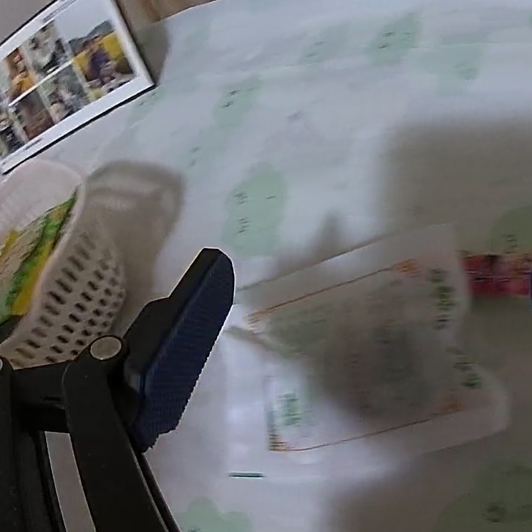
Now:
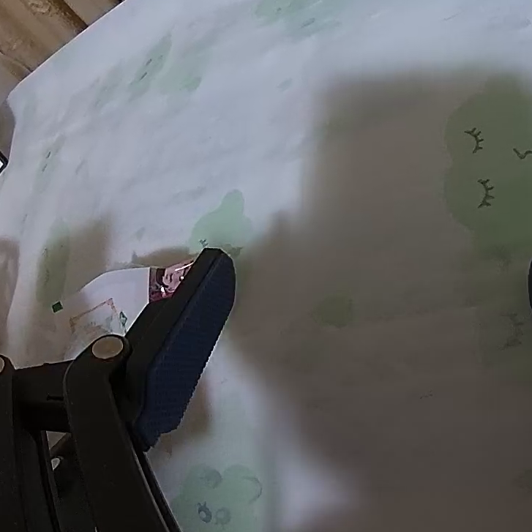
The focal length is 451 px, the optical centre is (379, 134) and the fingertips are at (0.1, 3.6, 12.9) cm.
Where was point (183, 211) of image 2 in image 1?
[480, 199]
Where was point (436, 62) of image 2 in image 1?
out of view
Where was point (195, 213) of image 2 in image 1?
[499, 205]
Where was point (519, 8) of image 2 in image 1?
out of view
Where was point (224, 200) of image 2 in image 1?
out of view
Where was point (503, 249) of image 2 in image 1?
out of view
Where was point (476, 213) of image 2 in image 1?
out of view
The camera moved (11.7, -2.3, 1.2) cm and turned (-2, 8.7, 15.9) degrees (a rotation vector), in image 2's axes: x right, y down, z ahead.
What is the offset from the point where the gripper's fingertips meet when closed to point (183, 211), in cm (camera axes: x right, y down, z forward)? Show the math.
In image 1: (480, 199)
Lens distortion: too large to triangulate
Depth by eye ≈ 19.9 cm
Right of the camera ≈ -9.4 cm
Down from the camera ≈ 3.6 cm
Offset = (right, down, depth) - fingertips = (-9.4, 3.6, 19.9) - (0.1, 3.6, 12.9) = (-9.5, 0.0, 7.0) cm
Would the fingertips close on that exact spot? no
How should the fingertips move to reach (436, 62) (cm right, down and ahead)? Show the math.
In image 1: out of view, so can't triangulate
Depth by eye ≈ 18.9 cm
Right of the camera = (x - centre x) × depth / focal length = (436 - 379) × 18.9 / 451 = 2.4 cm
Down from the camera = (y - centre y) × depth / focal length = (62 - 134) × 18.9 / 451 = -3.0 cm
Offset = (right, down, depth) - fingertips = (2.4, -3.0, 18.9) - (0.1, 3.6, 12.9) = (2.3, -6.6, 6.0) cm
Would the fingertips close on that exact spot? no
